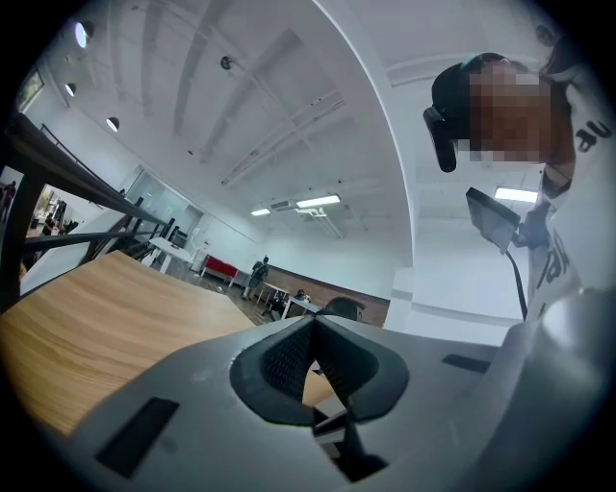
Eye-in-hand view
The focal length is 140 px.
Need to know how much deeper the surface at <224, 201> is than the surface at <254, 173>. Report lengths in cm. Number only.
=> 127
What's the distance to the surface at <343, 289> from the camera position (cm)? Number only.
=> 345
Estimate the distance between the camera and the surface at <432, 201>. Report lengths in cm. Number only.
=> 227
